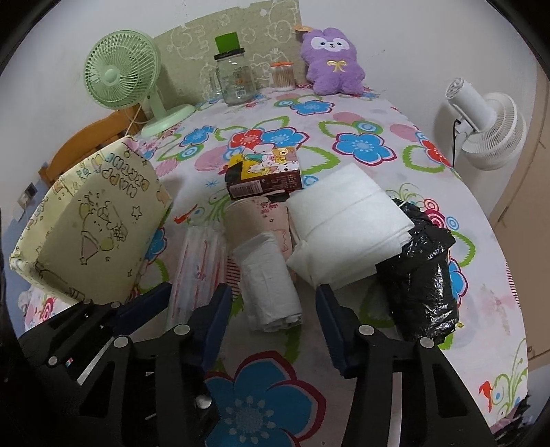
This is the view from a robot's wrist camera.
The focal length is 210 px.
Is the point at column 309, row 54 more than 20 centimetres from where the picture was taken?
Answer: yes
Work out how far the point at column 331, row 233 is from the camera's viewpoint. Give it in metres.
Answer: About 0.124 metres.
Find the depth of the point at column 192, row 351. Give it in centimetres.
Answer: About 6.9 centimetres.
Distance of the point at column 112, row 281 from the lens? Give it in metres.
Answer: Estimated at 0.136 metres.
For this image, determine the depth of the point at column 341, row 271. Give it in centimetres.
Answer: 11.5 centimetres from the camera.
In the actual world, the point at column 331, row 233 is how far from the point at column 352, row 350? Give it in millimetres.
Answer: approx 71 millimetres
